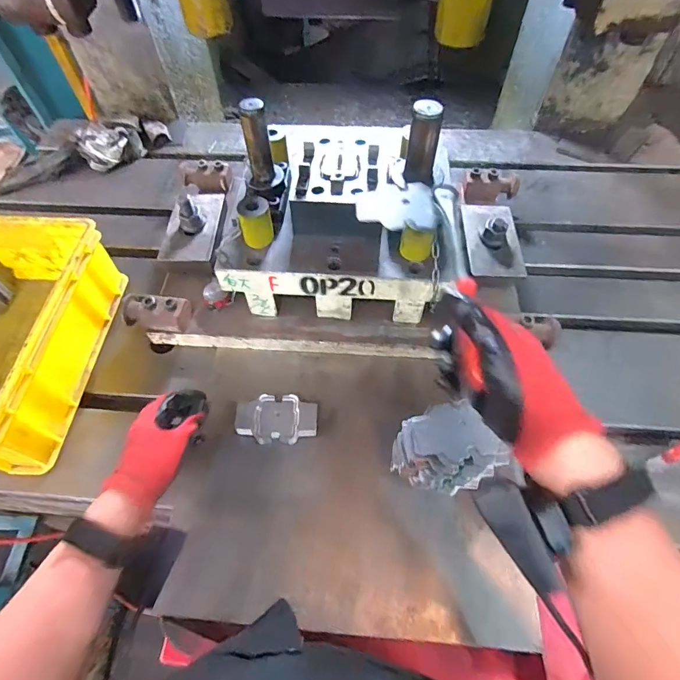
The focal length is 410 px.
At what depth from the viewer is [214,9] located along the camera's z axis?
34.7 cm

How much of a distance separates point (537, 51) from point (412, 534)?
3.940ft

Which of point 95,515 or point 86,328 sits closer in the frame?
point 95,515

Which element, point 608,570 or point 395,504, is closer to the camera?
point 608,570

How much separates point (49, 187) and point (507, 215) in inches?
36.20

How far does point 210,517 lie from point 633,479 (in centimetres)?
43.6

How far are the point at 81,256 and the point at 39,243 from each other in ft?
0.389

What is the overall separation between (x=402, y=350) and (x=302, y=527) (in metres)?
0.267

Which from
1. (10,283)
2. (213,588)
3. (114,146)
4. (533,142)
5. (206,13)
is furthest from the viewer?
(533,142)

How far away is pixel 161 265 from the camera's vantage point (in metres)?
0.703

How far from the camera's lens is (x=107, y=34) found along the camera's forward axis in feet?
2.750

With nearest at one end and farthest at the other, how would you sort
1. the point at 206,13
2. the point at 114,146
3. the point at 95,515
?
the point at 206,13 → the point at 95,515 → the point at 114,146

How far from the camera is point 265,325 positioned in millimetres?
622

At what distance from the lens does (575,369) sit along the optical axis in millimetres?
640

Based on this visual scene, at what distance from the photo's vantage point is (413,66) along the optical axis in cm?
174.4

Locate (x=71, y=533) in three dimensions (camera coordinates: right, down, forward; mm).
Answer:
(-245, 177, 380)

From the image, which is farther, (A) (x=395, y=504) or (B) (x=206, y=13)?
(A) (x=395, y=504)

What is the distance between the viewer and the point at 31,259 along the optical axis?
0.666 metres

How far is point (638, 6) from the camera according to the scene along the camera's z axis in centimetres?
29.0

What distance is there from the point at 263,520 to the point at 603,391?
529mm

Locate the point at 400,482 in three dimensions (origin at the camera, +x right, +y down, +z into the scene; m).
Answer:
(0.075, 0.178, 0.525)

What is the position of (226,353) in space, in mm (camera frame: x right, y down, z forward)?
(-172, 20, 624)

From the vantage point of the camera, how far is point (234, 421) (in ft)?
1.796
